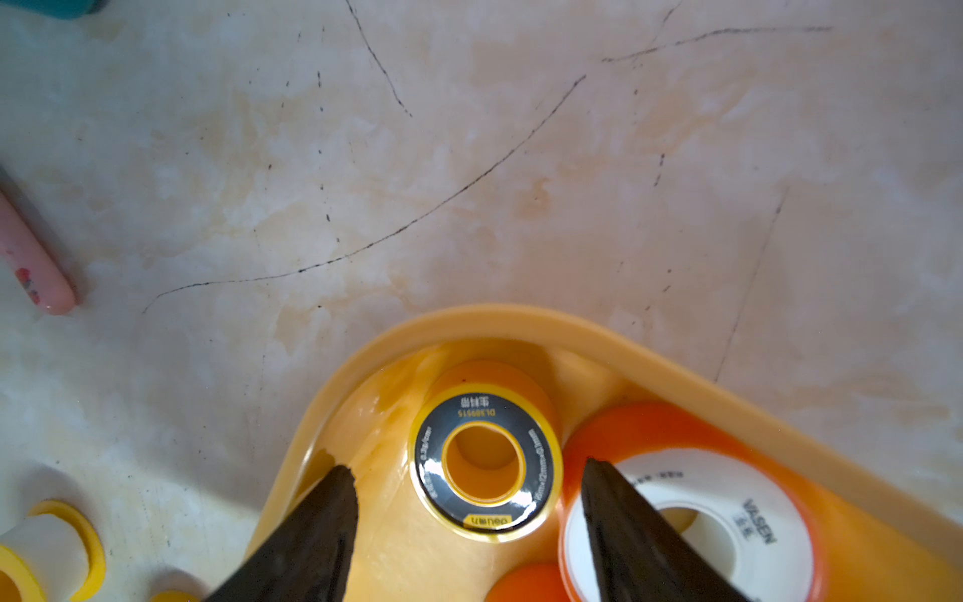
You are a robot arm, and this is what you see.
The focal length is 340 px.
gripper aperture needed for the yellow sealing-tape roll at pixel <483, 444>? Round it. Approx. 0.05 metres.
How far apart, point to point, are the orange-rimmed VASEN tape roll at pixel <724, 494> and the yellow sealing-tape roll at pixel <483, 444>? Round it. Approx. 0.07 metres.
